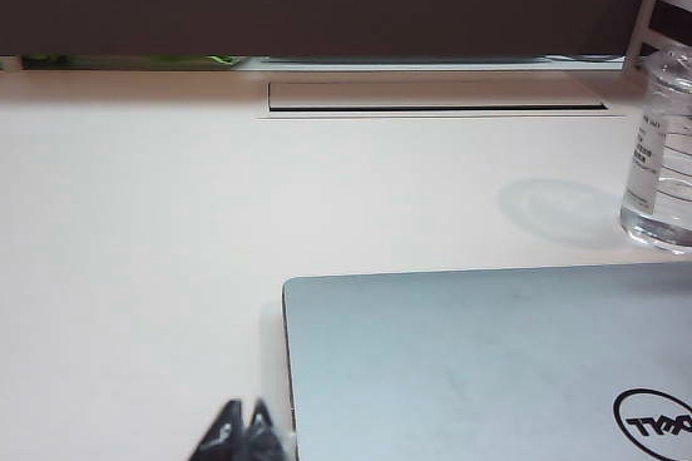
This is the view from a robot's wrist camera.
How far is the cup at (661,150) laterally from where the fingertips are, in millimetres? 239 right
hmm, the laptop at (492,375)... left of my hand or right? right
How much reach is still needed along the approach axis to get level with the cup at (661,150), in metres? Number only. 0.274
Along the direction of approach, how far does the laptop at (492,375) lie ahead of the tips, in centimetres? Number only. 13.1
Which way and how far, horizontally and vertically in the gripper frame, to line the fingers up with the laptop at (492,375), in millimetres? 98 right / 126 down
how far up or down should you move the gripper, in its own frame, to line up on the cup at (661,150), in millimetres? 74 down
